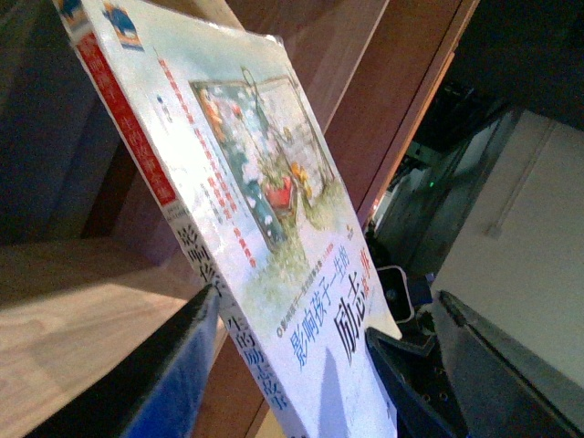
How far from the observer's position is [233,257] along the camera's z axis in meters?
0.116

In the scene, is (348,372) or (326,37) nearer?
(348,372)

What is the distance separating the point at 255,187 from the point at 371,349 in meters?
0.116

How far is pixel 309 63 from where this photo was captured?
60.1 cm

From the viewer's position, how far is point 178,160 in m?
0.110

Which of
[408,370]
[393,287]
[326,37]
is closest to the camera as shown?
[408,370]

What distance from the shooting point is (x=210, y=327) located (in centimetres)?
9.2

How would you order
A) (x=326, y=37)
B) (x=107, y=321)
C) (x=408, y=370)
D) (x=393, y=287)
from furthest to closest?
(x=326, y=37)
(x=107, y=321)
(x=393, y=287)
(x=408, y=370)

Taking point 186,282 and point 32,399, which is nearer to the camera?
point 32,399

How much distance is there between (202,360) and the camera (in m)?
0.088

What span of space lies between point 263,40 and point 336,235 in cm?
12.0

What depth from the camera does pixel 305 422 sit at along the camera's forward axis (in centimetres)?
12.3

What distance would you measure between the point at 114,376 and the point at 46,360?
0.362 meters

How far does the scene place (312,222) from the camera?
185 mm

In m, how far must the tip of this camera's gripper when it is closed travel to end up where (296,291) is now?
0.045

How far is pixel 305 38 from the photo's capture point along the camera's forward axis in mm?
603

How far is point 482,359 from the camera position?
0.079 m

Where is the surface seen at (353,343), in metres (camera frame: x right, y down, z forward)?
(0.031, 0.061, 0.184)

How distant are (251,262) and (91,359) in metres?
0.344

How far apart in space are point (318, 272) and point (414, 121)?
24.29 inches

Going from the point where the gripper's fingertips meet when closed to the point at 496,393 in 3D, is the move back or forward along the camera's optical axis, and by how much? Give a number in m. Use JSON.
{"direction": "back", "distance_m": 0.026}

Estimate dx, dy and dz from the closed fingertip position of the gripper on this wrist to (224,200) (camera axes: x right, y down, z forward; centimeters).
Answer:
(-3.1, -2.9, 2.2)

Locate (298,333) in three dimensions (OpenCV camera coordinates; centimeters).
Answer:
(0.3, 4.1, 13.7)

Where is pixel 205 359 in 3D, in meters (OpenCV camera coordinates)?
(-0.022, 0.034, 0.091)

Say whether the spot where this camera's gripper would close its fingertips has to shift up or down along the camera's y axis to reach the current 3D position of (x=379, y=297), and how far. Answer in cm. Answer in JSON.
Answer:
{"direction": "down", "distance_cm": 2.9}

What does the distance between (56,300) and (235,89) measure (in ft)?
1.359

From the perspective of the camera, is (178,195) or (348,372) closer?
(178,195)
